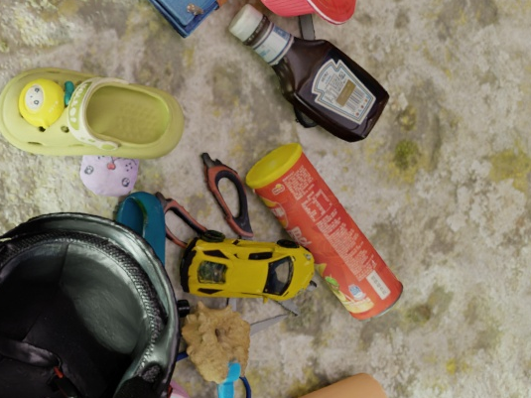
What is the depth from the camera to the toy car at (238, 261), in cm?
99.3
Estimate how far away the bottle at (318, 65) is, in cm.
100.9
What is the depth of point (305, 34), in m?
1.04
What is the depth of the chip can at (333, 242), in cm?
102.8
